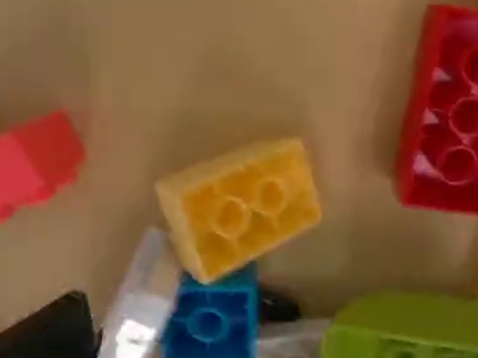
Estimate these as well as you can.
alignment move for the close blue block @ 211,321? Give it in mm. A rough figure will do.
34 mm to the left, 62 mm down
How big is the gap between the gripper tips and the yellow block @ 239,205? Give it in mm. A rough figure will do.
75 mm
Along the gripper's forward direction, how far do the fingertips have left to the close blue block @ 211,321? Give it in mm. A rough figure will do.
57 mm
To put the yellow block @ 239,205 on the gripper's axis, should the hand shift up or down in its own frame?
down
